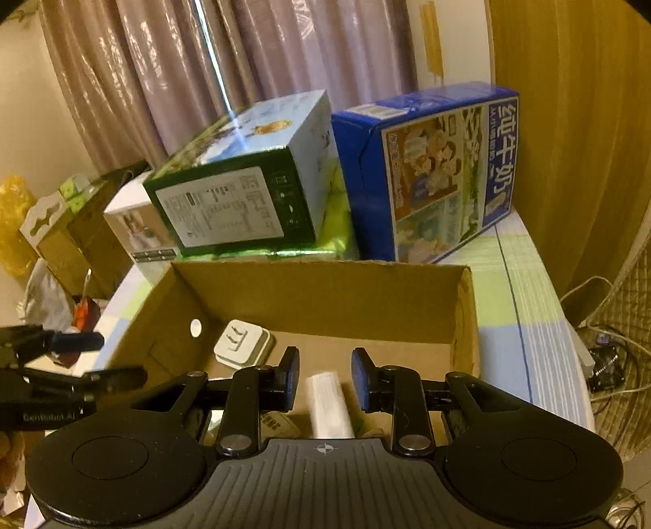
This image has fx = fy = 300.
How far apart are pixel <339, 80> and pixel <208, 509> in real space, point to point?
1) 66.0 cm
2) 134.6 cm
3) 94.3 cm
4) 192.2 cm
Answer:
2
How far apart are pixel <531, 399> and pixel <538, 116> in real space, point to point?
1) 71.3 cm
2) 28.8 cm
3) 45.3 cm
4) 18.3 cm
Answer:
3
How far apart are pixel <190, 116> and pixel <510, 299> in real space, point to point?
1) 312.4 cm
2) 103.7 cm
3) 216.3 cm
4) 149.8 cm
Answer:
4
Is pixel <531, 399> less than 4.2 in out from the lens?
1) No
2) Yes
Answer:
1
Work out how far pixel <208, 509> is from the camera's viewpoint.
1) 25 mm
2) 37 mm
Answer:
2
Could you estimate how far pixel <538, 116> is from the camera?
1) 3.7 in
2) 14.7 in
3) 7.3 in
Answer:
2
